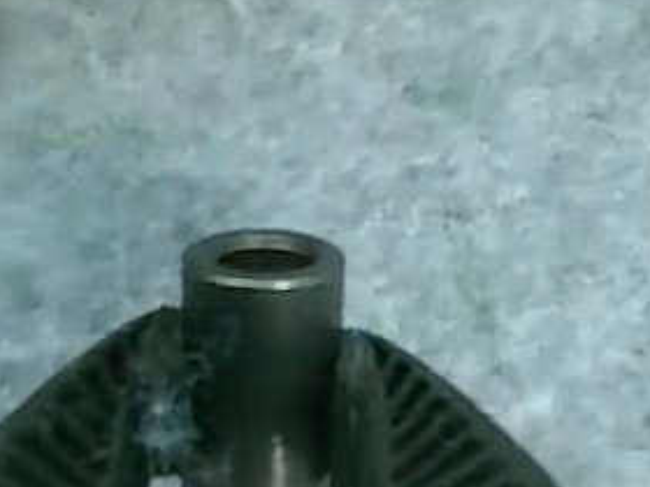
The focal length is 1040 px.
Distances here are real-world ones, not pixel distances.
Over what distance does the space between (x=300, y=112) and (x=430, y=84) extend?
0.062 feet

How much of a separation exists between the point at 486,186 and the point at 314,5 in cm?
3.6

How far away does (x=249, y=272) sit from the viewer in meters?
0.11

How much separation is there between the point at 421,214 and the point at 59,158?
52 mm

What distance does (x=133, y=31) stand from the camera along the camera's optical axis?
14.9cm

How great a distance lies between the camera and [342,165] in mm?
148

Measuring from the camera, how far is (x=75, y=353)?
0.15 metres

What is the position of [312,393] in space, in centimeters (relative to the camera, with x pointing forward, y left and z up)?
(11.8, 0.1, -1.6)

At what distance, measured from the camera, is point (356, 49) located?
0.15m

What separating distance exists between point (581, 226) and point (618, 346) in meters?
0.02

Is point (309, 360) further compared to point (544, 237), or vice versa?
point (544, 237)

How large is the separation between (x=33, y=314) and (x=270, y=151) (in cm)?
4.1

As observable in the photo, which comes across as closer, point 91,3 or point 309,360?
point 309,360

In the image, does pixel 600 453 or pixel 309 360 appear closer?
pixel 309 360

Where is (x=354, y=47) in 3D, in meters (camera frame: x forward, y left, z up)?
(0.148, -0.004, 0.028)

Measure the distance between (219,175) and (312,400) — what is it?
0.141ft

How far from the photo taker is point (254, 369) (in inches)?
4.51

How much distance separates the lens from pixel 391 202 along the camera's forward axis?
0.486ft

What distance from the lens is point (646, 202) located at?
14.7 centimetres

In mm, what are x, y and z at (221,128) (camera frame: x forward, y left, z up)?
(148, 15, 16)

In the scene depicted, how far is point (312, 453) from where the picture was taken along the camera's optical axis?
12.0 cm
